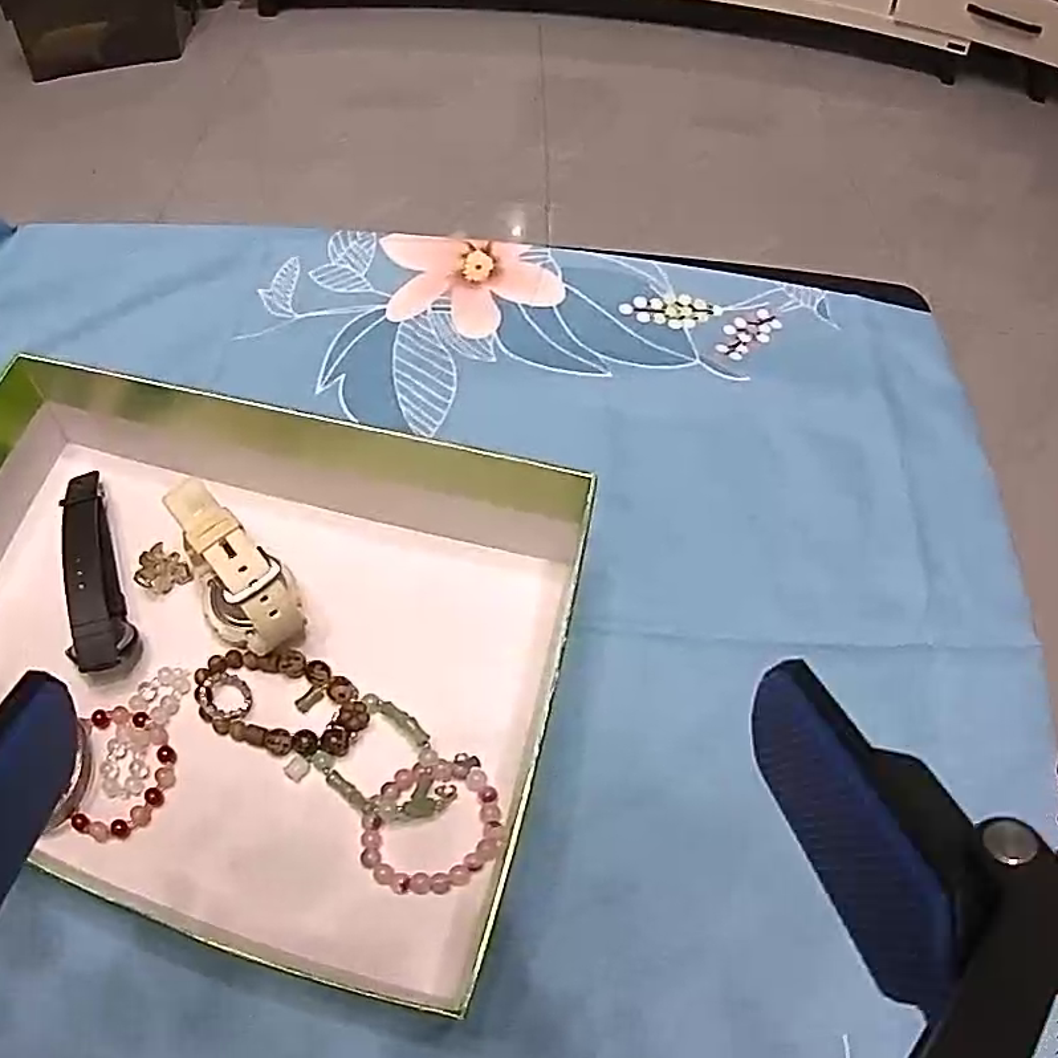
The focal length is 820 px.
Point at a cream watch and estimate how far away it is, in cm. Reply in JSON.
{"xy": [251, 598], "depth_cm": 30.3}
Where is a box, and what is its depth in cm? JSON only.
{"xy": [435, 562], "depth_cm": 36.7}
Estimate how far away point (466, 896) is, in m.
0.277
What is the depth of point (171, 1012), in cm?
25.0
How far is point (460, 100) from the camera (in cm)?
142.5
